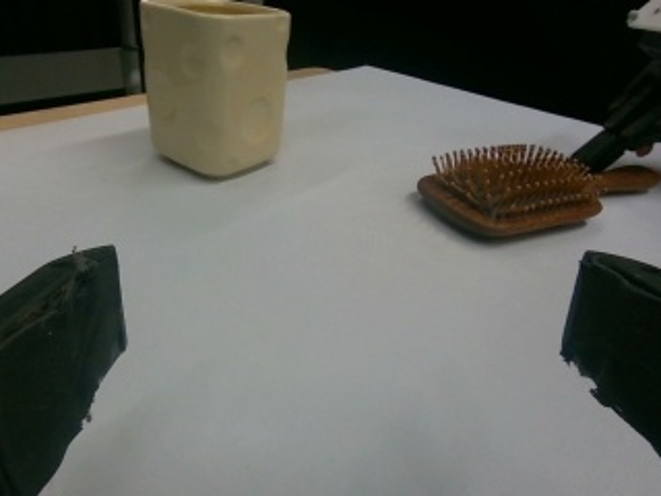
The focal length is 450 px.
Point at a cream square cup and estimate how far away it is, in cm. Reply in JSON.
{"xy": [215, 40], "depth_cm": 27.0}
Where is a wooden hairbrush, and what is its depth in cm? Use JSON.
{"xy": [507, 191], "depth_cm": 29.1}
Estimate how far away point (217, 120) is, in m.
0.30
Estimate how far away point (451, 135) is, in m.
0.47
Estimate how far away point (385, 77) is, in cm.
66.8
